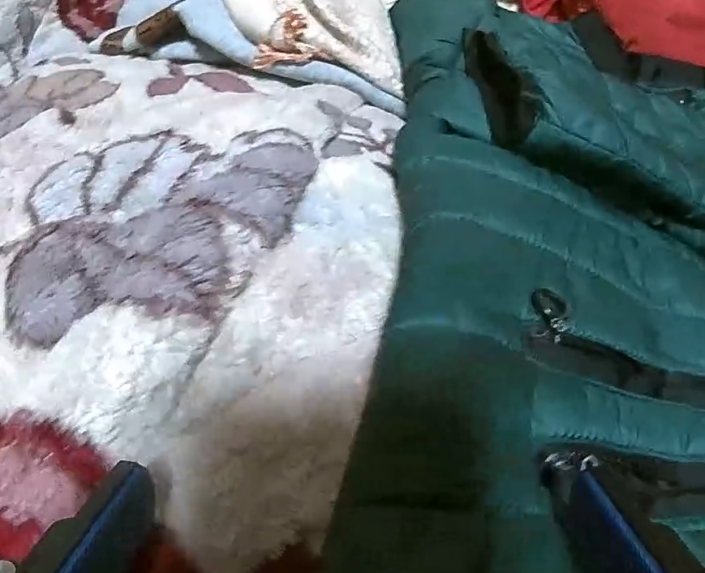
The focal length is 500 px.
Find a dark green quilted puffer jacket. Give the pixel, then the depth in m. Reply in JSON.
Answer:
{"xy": [595, 324], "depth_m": 0.163}

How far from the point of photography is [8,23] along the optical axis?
27.4 cm

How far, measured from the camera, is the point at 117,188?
0.607ft

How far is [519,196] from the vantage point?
20.4cm

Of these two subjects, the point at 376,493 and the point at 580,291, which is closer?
the point at 376,493

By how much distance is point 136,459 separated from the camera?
11.5 cm

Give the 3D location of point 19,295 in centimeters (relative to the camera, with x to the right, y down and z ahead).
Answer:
(-11.0, 0.0, 13.9)

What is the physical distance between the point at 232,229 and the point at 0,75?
0.281 m

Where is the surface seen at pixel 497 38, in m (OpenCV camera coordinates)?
(0.087, -0.153, 0.271)

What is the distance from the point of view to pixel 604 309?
17.1 cm

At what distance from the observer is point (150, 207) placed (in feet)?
0.587

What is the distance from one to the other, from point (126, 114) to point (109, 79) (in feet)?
0.221

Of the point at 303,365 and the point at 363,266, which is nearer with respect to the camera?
the point at 303,365

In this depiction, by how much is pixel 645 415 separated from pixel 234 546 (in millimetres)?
134

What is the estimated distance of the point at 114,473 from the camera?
0.096 meters

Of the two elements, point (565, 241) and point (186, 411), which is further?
point (565, 241)

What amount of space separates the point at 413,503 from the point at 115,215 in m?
0.145

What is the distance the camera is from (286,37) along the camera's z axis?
28.3cm
